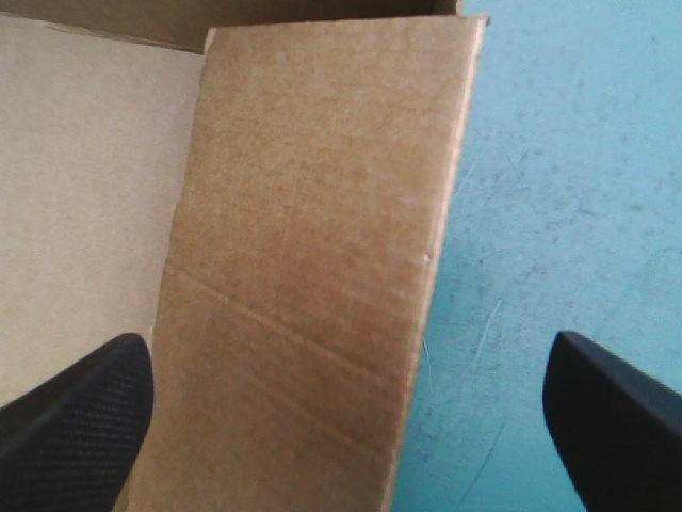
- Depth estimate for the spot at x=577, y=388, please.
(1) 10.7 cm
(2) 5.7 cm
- (1)
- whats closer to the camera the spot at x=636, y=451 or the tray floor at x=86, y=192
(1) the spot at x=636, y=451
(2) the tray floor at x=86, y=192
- (1)
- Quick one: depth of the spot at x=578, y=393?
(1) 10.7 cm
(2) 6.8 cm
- (1)
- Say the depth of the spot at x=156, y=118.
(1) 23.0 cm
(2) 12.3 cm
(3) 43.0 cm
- (1)
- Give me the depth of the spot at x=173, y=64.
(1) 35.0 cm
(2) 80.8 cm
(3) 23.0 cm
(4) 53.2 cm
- (3)
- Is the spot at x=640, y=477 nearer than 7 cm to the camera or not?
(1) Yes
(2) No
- (2)
